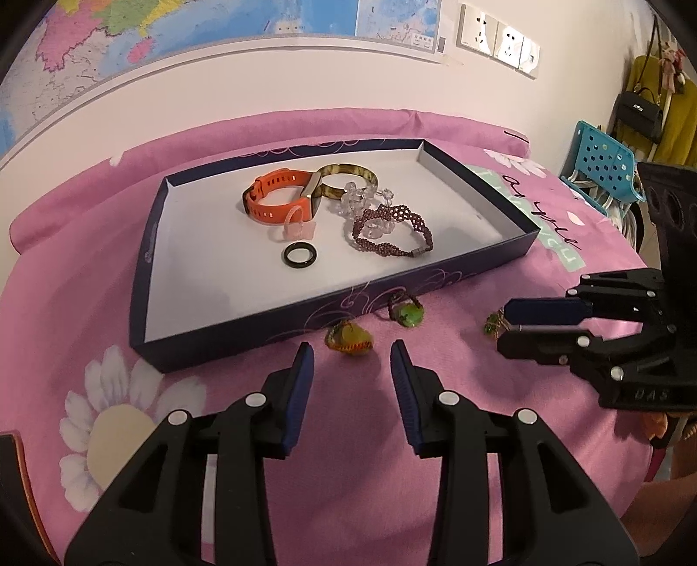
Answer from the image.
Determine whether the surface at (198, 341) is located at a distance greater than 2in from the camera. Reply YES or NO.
YES
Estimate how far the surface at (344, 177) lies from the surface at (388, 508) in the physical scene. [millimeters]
I get 269mm.
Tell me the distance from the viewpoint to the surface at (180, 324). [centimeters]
It's 13.2cm away.
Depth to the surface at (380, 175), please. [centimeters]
I'd say 26.4cm.
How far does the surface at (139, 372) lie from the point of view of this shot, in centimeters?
Its depth is about 11.0cm.
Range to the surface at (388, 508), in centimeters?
Roughly 8.6cm.
